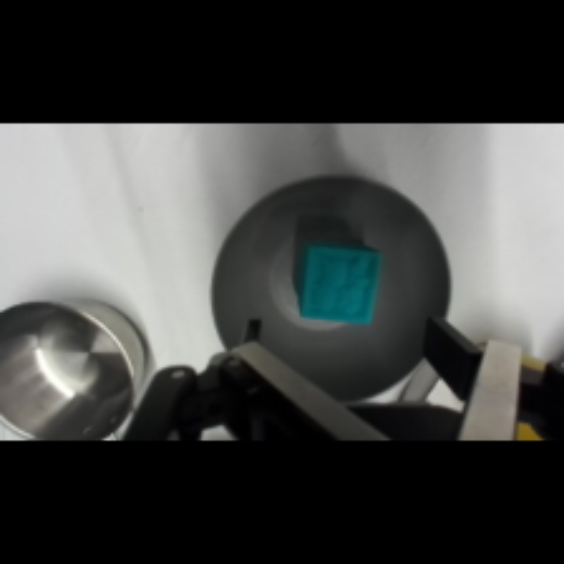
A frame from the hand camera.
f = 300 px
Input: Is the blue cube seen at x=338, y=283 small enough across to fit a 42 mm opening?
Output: no
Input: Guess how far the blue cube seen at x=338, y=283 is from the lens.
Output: 215 mm
